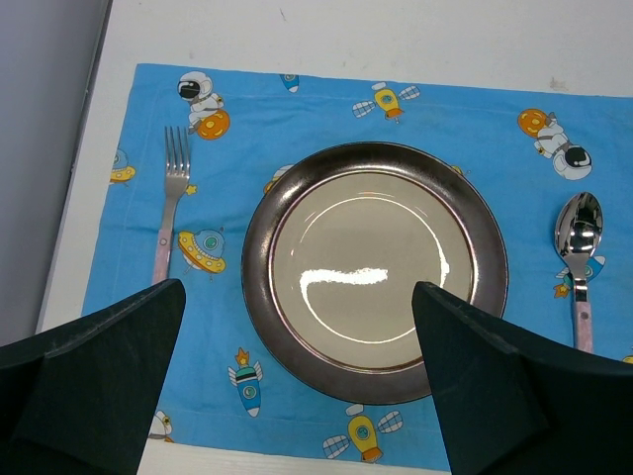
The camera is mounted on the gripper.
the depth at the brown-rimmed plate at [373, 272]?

34.0cm

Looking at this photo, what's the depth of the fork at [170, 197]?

37.2cm

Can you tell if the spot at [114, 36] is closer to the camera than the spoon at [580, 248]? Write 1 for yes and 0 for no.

0

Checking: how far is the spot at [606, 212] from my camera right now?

35.3cm

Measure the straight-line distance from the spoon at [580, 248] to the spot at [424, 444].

21.6cm

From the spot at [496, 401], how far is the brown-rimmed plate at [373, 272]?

25.9cm

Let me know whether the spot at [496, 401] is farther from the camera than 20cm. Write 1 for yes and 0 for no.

0

